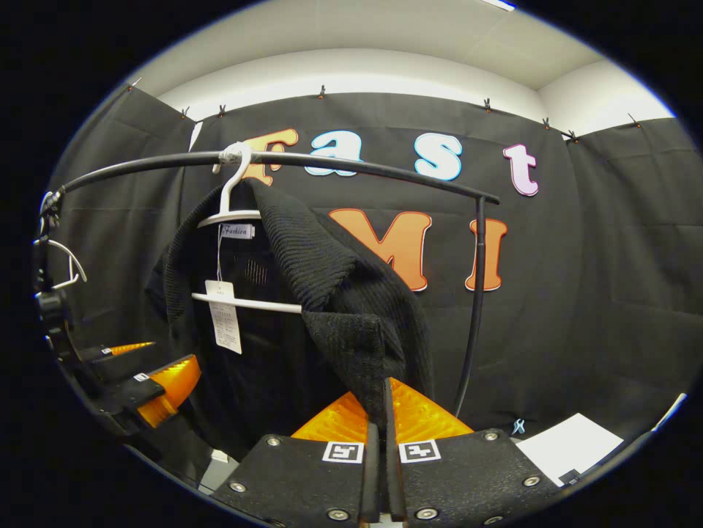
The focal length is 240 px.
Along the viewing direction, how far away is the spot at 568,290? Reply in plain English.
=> The spot at 568,290 has a depth from the camera of 77.7 cm.
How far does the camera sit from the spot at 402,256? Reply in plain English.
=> From the lens, the spot at 402,256 is about 81.7 cm away.
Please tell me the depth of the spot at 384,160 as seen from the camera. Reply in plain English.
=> The spot at 384,160 is at a depth of 86.0 cm.
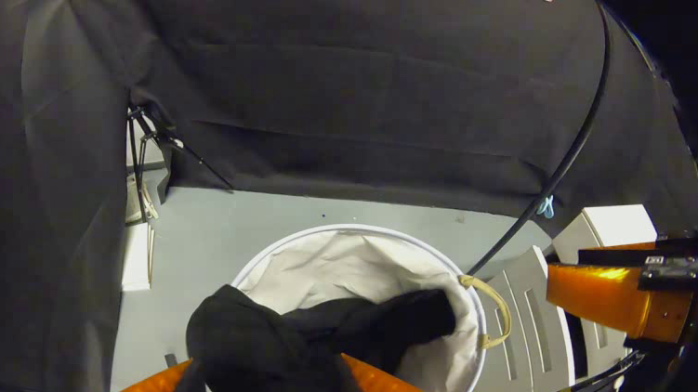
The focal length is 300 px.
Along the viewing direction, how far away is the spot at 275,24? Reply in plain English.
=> The spot at 275,24 has a depth from the camera of 64.5 cm.
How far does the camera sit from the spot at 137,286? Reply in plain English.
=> From the lens, the spot at 137,286 is about 67.5 cm away.
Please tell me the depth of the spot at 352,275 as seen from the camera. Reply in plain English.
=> The spot at 352,275 is at a depth of 49.7 cm.
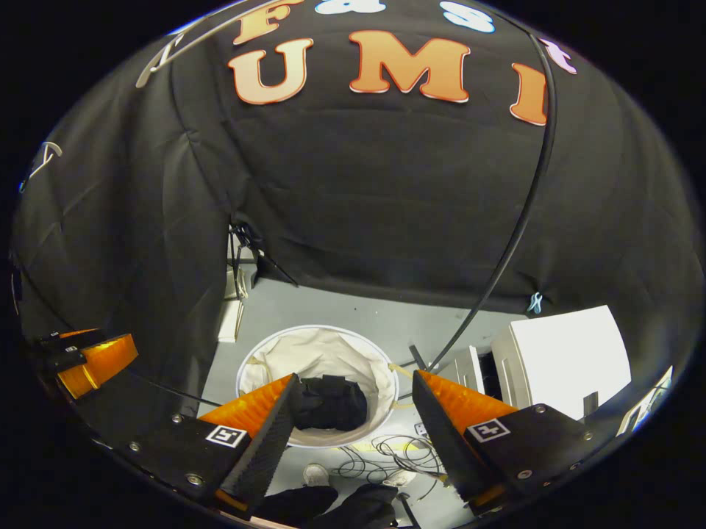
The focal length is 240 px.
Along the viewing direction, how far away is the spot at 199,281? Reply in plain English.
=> The spot at 199,281 has a depth from the camera of 100.2 cm.
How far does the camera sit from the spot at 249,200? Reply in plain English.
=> From the lens, the spot at 249,200 is about 95.3 cm away.
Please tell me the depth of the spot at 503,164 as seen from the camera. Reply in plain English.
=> The spot at 503,164 is at a depth of 63.7 cm.
